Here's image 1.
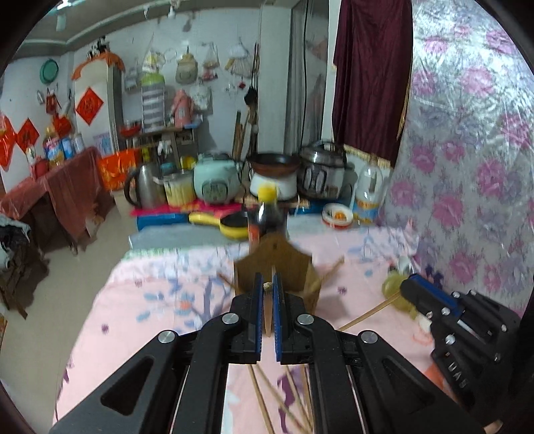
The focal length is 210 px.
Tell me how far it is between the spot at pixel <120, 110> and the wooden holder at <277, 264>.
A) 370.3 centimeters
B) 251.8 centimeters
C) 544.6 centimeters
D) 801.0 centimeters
B) 251.8 centimeters
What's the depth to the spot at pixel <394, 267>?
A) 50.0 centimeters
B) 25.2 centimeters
A) 50.0 centimeters
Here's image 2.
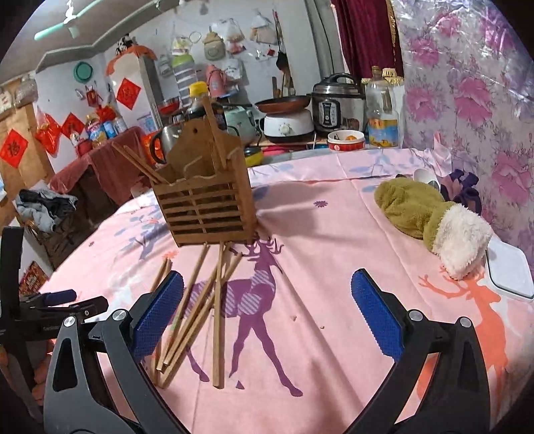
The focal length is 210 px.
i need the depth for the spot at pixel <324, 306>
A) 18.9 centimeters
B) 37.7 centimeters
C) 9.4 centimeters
A) 18.9 centimeters
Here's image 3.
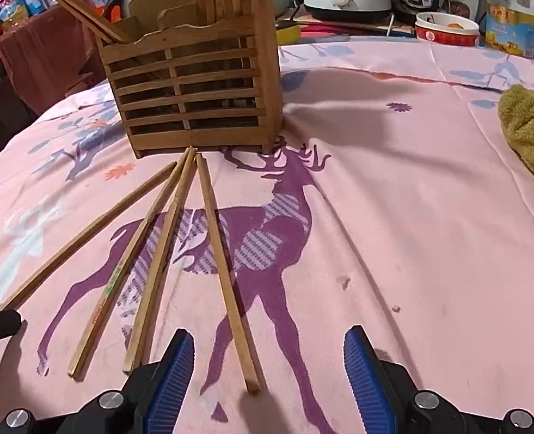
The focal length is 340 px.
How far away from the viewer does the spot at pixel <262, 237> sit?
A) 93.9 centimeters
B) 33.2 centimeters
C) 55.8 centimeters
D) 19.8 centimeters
D) 19.8 centimeters
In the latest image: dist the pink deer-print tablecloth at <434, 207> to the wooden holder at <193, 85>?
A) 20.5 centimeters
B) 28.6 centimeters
A) 20.5 centimeters
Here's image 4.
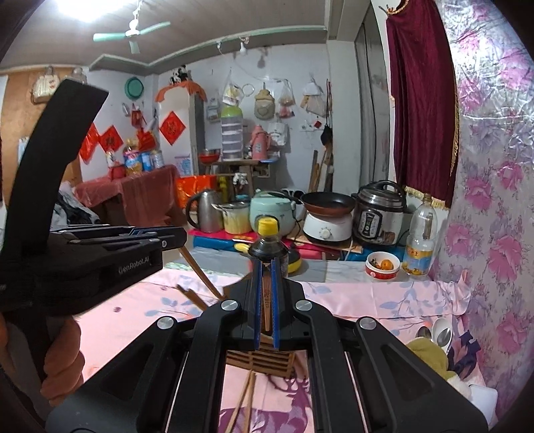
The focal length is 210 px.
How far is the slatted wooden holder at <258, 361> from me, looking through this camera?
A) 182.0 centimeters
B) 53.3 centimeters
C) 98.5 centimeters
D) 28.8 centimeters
D) 28.8 centimeters
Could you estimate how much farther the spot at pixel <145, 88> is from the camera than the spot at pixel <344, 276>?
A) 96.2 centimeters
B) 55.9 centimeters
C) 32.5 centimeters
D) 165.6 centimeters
D) 165.6 centimeters
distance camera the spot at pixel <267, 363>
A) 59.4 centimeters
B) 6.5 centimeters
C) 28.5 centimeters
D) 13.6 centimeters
C) 28.5 centimeters
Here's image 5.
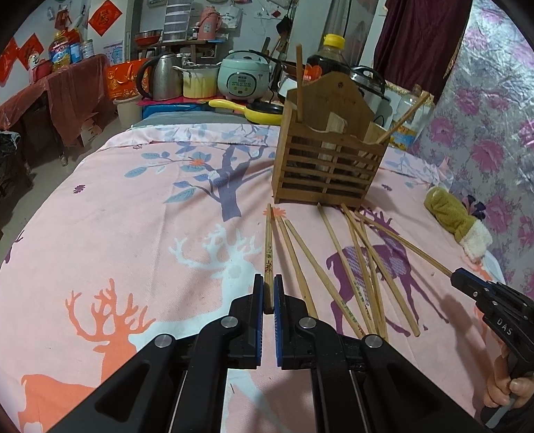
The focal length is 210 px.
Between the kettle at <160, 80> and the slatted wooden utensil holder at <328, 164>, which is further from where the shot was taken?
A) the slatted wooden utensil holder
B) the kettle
B) the kettle
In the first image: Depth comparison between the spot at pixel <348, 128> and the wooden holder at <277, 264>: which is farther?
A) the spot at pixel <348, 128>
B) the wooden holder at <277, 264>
A) the spot at pixel <348, 128>
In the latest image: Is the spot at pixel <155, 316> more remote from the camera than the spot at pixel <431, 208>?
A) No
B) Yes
A) No
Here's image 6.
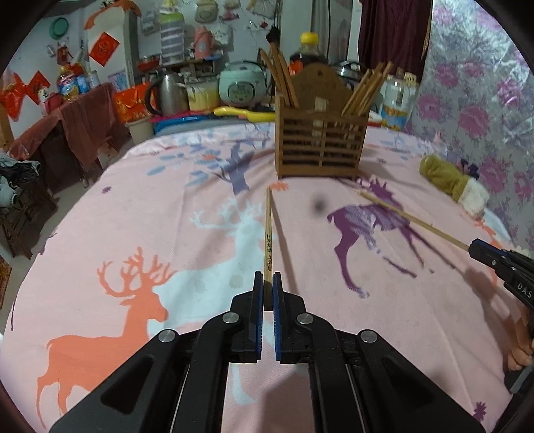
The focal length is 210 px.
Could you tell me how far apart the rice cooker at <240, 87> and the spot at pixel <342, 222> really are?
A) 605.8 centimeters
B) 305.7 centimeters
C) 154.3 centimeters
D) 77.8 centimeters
D) 77.8 centimeters
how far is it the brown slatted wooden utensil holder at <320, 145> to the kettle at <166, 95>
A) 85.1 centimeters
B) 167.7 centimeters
A) 85.1 centimeters
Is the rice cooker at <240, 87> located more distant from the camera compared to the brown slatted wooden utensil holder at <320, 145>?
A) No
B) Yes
B) Yes
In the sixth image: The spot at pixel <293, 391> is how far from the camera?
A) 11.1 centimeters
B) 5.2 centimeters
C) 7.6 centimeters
A) 11.1 centimeters
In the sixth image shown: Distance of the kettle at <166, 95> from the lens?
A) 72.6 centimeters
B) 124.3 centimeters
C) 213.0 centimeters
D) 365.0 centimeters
A) 72.6 centimeters
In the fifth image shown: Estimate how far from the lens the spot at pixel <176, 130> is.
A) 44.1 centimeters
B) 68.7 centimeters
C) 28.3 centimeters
A) 44.1 centimeters
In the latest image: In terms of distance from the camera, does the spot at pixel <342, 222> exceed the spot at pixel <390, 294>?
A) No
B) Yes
B) Yes
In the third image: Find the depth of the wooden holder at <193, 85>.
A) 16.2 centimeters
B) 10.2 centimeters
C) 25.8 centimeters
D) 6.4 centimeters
C) 25.8 centimeters
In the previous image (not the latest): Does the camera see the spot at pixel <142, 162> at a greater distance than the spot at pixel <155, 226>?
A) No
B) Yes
B) Yes
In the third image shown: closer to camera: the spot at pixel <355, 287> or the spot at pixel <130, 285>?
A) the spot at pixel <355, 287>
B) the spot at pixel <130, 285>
A) the spot at pixel <355, 287>
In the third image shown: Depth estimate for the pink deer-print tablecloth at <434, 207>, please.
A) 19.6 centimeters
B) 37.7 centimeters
A) 19.6 centimeters
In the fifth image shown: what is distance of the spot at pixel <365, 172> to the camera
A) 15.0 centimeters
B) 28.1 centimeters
B) 28.1 centimeters
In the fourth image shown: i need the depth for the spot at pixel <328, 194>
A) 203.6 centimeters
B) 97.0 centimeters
B) 97.0 centimeters
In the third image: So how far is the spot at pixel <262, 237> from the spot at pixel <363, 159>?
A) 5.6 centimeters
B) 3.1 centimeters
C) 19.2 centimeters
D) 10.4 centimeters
D) 10.4 centimeters
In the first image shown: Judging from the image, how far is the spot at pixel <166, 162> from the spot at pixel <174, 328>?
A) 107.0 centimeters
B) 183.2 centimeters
B) 183.2 centimeters
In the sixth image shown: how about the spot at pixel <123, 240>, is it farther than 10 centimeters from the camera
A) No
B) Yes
B) Yes
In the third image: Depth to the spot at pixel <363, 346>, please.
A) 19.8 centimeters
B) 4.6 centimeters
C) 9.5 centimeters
C) 9.5 centimeters
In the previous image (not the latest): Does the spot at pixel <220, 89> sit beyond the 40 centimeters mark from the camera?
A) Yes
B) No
A) Yes
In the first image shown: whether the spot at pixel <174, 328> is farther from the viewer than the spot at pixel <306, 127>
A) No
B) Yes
A) No
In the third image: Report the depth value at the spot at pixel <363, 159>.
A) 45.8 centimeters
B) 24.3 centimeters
B) 24.3 centimeters
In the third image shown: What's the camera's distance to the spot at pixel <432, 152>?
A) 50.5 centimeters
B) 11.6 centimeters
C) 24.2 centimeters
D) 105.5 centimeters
C) 24.2 centimeters
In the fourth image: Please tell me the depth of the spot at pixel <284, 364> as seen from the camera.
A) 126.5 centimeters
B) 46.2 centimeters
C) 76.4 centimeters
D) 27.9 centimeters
D) 27.9 centimeters
